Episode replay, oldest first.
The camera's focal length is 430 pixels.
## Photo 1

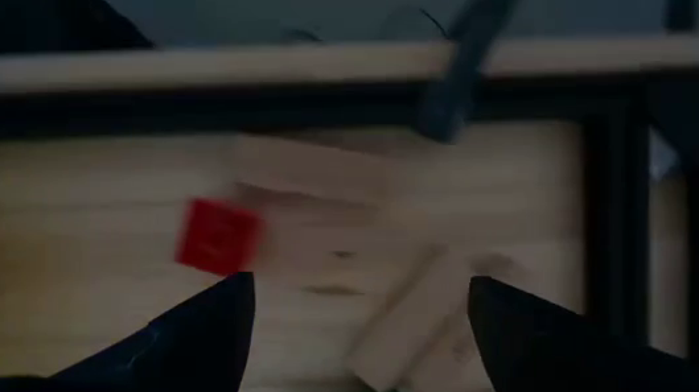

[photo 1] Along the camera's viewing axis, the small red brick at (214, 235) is 197 mm out.
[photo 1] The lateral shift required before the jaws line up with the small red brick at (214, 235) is 62 mm to the left.
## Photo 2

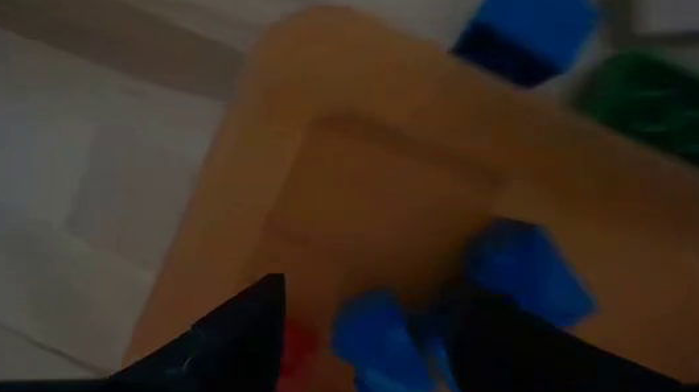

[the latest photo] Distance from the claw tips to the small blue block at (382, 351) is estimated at 36 mm.
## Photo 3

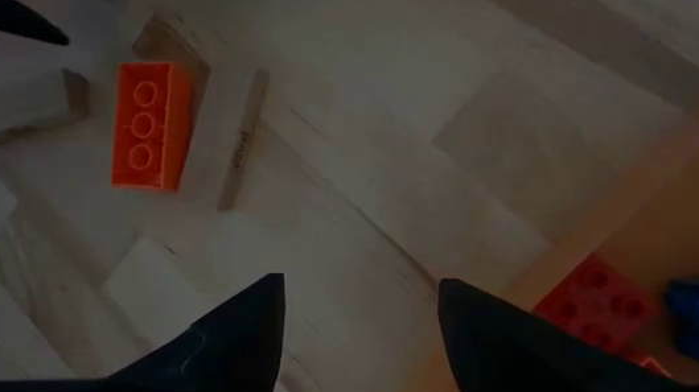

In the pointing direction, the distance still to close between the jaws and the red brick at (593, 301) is 46 mm.
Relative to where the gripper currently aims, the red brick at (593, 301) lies 93 mm to the right and 33 mm down.
